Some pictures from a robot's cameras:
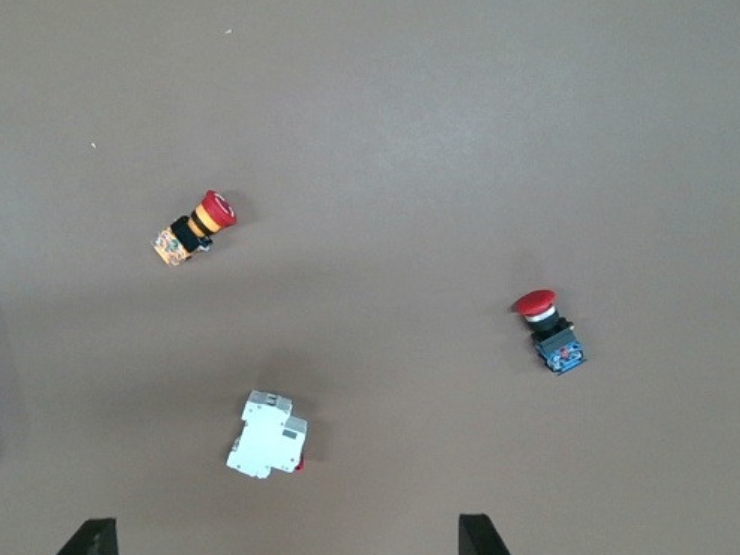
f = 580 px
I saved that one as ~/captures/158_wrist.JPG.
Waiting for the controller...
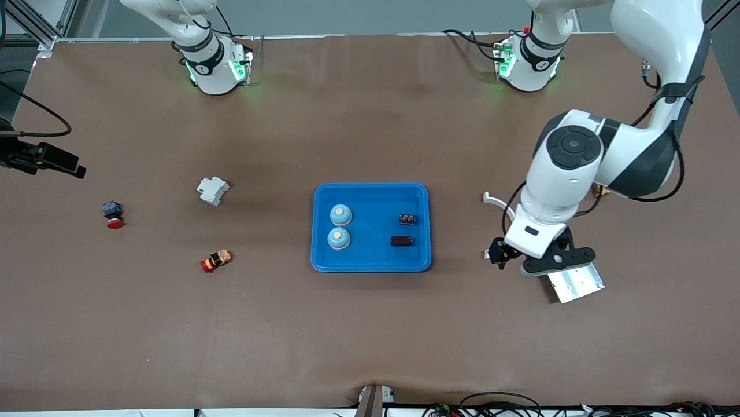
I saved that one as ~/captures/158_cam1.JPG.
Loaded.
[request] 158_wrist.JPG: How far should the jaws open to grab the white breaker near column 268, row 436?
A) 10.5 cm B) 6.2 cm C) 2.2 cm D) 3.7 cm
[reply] B
